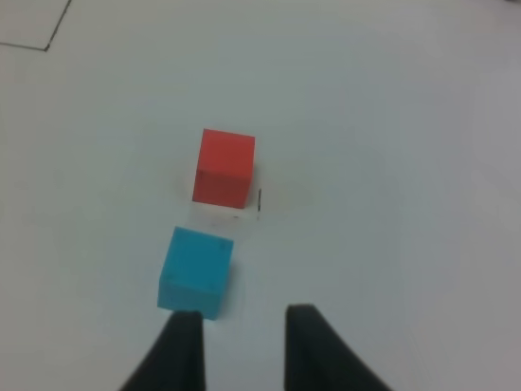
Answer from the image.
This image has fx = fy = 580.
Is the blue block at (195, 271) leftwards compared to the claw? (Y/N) Y
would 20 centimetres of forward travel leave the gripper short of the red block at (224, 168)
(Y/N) Y
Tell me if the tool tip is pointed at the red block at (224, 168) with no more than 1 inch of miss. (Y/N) N
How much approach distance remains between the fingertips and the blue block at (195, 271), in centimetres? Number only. 21.2
